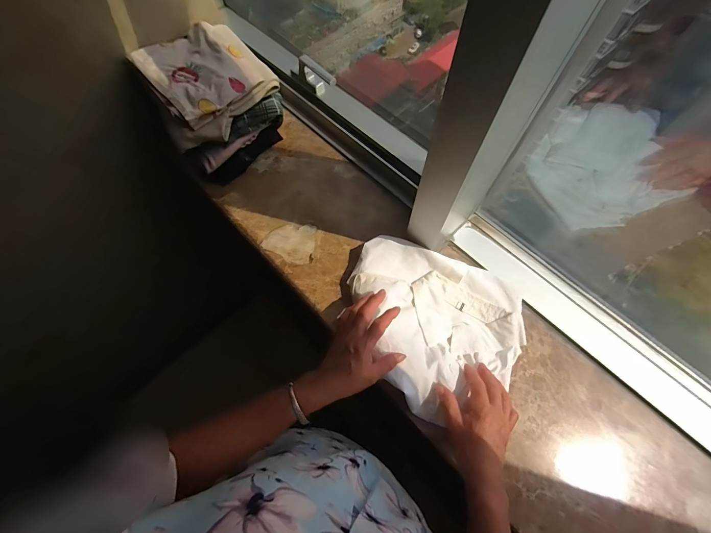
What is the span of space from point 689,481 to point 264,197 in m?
0.865

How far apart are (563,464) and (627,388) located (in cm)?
16.4

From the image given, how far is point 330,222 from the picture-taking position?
647mm

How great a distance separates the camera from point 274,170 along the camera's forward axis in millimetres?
686

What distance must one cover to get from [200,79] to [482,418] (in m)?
0.777

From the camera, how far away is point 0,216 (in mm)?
846

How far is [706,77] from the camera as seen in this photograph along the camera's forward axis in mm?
597

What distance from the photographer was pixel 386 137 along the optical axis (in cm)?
67.3

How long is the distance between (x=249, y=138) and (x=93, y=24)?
605mm

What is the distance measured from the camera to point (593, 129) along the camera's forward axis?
2.063ft

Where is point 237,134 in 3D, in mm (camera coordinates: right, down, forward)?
(-256, -286, 650)

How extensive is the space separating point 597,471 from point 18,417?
1807 millimetres

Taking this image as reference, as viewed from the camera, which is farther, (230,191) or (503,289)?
(230,191)

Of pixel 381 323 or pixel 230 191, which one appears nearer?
pixel 381 323

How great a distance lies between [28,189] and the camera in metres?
0.875

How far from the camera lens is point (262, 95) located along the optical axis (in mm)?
633

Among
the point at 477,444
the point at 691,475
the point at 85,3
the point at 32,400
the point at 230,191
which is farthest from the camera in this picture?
the point at 32,400

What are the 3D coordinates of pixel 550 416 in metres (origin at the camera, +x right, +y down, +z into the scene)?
(0.312, 0.240, 0.482)

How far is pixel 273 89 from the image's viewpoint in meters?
0.641

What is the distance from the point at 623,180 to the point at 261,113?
0.764 meters

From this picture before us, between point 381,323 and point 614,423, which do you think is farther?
point 614,423

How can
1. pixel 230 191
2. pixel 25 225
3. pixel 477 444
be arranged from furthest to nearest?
pixel 25 225
pixel 230 191
pixel 477 444

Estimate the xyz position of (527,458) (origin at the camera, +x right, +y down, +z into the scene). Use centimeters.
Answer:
(26.2, 29.4, 45.9)
